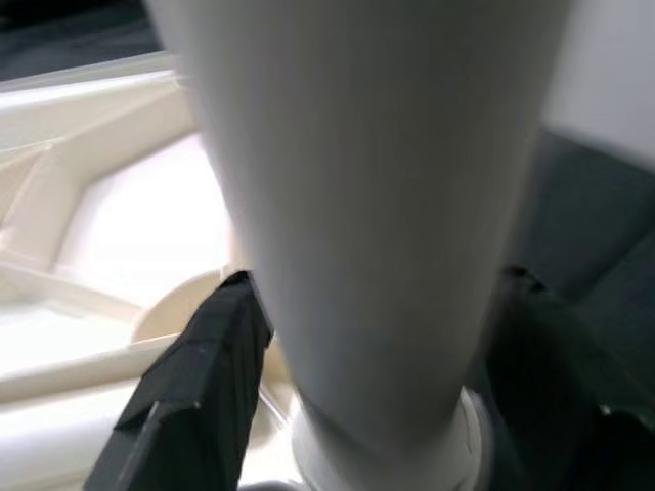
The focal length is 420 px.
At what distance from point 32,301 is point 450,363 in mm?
210

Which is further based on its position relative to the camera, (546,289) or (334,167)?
(546,289)

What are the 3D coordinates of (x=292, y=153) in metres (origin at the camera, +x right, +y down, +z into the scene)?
(-0.003, -0.009, 0.046)

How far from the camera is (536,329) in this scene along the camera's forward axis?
6.7 cm

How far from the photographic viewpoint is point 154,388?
60 millimetres

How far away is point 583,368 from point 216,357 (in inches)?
2.16

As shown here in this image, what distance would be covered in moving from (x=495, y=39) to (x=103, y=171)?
0.297m

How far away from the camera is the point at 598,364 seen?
6.1 cm

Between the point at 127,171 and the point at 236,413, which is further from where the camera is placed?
the point at 127,171

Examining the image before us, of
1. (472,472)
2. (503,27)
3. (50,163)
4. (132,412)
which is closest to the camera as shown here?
(503,27)

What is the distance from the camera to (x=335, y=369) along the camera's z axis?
2.46 inches

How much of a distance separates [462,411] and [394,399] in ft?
0.081

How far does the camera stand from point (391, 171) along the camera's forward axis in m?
0.045

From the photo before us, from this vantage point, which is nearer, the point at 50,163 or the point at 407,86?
the point at 407,86

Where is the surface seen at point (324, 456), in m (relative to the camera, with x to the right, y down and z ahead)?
(0.000, 0.043, 0.081)

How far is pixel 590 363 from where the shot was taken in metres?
0.061

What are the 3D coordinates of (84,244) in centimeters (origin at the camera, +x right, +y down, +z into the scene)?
(-13.2, 0.4, 22.9)

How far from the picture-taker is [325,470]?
8.2cm

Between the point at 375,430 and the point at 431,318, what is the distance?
2.7cm

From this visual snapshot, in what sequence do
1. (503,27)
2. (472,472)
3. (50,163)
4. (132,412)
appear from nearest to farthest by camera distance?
(503,27) < (132,412) < (472,472) < (50,163)

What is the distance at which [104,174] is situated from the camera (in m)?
0.281

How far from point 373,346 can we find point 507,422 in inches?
1.36

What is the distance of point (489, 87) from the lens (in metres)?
0.041
